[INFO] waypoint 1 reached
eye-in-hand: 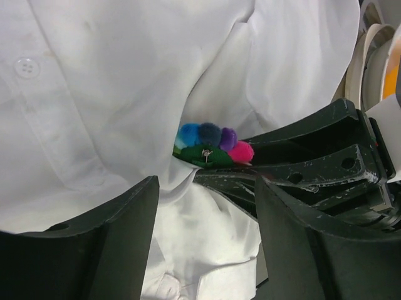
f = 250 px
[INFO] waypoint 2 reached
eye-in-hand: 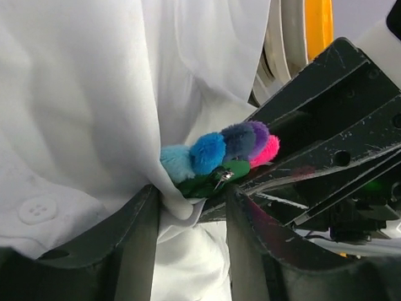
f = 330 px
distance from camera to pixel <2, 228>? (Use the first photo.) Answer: 12.9 cm
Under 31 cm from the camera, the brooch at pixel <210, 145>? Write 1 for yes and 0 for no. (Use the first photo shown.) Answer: 1
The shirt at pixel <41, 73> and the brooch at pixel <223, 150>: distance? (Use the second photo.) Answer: 7.5 cm
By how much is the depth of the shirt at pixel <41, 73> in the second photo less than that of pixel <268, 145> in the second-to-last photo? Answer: 7.8 cm
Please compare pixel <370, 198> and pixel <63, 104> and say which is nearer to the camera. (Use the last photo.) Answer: pixel <63, 104>
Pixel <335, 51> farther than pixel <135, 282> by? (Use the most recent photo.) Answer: 9.5 cm
